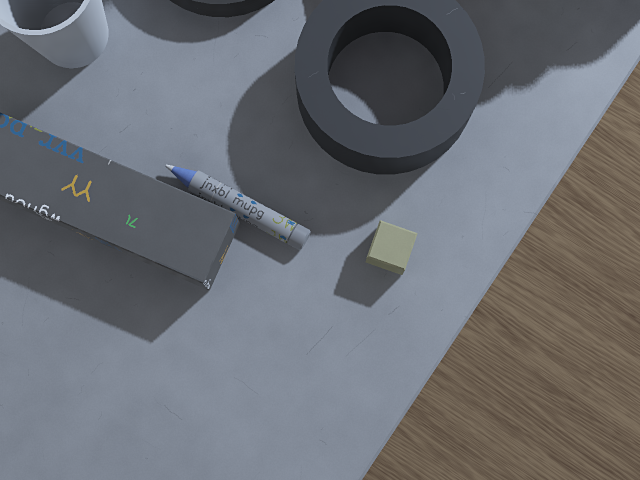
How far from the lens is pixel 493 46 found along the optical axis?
723mm

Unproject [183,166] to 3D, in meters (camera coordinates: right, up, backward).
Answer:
(-0.088, 0.047, -0.712)

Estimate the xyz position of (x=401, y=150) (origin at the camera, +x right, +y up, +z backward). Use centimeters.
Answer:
(4.9, 5.4, -66.3)

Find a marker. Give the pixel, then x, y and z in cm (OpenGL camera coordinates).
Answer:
[243,206], at (-4.8, 2.1, -69.3)

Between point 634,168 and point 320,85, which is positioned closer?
point 320,85

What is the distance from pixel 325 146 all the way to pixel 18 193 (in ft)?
0.627

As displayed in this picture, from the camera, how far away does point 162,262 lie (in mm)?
664

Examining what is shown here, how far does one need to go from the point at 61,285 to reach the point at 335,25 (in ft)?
0.777

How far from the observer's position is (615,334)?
1550mm

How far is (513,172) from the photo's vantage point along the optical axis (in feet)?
2.330

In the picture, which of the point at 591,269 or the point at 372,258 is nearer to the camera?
the point at 372,258

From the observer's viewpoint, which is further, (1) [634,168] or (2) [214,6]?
(1) [634,168]

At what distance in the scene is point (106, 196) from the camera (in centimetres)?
67.0

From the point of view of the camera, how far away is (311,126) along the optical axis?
688 millimetres

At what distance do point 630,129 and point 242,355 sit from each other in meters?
1.056

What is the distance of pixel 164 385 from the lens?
2.264 ft

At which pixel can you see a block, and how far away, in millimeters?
[391,247], 678 millimeters

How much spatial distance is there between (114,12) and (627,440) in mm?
1066

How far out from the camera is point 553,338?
5.084 ft
